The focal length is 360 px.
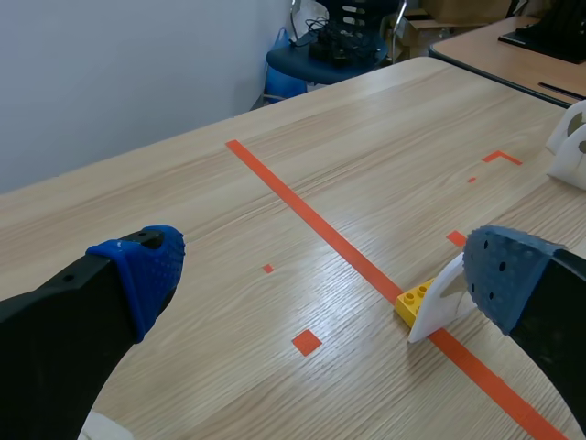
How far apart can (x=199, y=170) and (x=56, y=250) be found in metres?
0.195

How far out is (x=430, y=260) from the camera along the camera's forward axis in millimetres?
385

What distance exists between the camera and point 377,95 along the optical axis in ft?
2.118

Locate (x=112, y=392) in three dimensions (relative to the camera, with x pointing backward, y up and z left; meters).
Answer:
(-0.286, -0.133, 0.148)

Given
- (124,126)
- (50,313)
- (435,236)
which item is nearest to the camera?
(50,313)

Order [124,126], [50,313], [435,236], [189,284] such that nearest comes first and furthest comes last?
1. [50,313]
2. [189,284]
3. [435,236]
4. [124,126]

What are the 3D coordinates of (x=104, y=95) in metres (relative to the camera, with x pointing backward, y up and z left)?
(-1.137, 0.419, 0.610)

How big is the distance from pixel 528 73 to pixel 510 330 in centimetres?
82.8

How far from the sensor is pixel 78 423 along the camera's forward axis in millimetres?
76

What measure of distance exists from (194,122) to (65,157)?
51.9 cm

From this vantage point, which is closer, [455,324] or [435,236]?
[455,324]

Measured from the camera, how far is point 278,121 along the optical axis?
58.2 centimetres

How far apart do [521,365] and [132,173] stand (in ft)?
1.608

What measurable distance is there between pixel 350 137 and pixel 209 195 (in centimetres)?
23.7

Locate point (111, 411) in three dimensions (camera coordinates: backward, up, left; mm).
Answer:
(-277, -143, 144)

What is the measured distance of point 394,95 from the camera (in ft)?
2.121

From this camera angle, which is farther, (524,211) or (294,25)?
(294,25)

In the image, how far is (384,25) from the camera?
1623 mm

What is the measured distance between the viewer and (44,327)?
6.6cm

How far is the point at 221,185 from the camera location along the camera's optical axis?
468mm

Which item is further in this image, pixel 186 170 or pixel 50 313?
pixel 186 170

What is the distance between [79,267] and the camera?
8.1cm

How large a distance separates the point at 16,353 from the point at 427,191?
0.464 m
